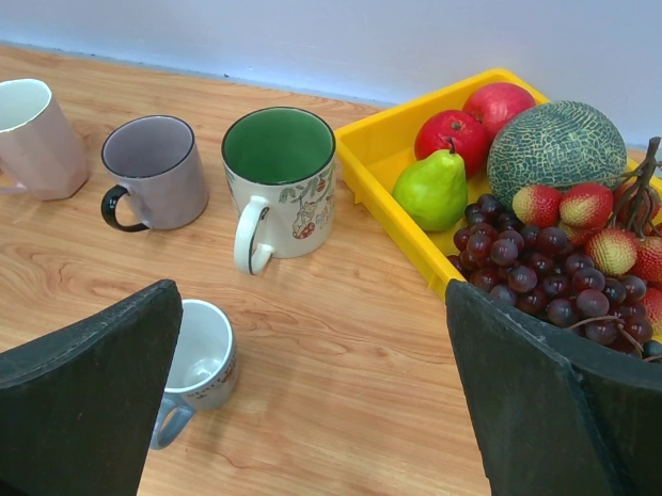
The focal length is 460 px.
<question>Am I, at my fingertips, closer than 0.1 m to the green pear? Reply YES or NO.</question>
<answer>NO</answer>
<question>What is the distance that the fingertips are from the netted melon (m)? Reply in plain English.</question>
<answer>That's about 0.339 m.</answer>
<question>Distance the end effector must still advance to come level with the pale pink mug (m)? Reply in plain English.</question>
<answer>About 0.280 m, forward only.</answer>
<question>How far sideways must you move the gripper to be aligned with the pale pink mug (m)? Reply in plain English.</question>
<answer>Best guess: 0.263 m to the left.</answer>
